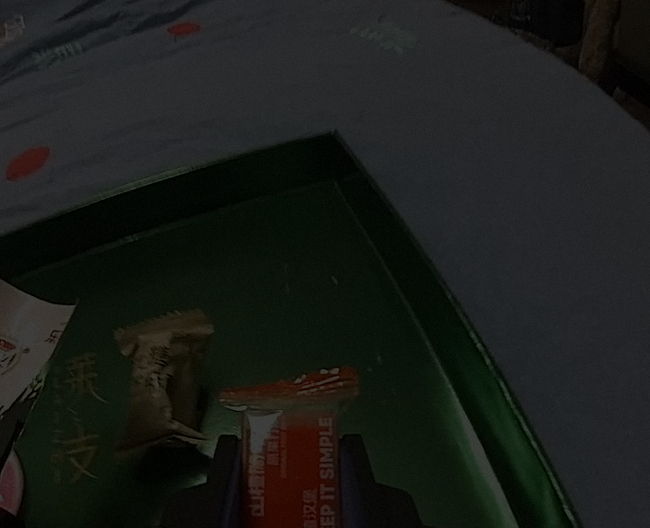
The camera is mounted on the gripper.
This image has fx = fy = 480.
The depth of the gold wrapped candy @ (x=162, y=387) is 15.0 cm.
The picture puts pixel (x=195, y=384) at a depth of 16.8 cm.
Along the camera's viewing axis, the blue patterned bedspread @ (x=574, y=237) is 22.4 cm out.
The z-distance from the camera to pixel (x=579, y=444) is 14.9 cm.
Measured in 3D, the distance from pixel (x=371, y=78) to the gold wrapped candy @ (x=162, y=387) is 29.7 cm.
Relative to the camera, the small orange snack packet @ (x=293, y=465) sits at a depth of 10.4 cm.
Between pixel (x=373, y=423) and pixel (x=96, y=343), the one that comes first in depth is pixel (x=373, y=423).
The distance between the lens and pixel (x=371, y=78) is 36.1 cm.
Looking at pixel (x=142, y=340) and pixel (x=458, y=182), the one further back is pixel (x=458, y=182).
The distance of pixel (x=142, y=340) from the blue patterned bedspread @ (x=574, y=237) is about 20.8 cm.
